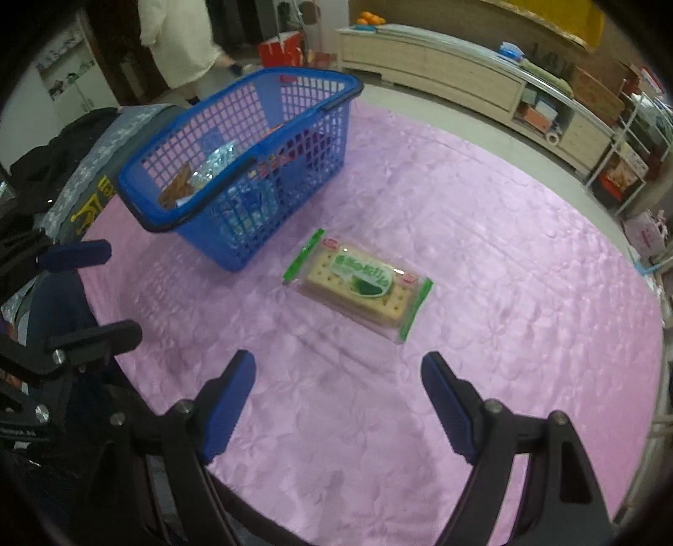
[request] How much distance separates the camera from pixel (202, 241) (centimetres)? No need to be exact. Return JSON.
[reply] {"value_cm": 19}
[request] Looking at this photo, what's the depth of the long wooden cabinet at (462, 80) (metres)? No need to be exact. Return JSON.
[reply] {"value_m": 0.93}
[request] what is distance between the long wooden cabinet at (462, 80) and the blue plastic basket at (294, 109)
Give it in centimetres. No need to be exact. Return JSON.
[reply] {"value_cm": 128}
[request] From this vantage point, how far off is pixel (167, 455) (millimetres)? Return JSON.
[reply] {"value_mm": 48}
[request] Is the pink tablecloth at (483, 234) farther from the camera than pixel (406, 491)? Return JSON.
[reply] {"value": true}
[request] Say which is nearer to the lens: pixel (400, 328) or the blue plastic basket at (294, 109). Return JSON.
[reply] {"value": "pixel (400, 328)"}
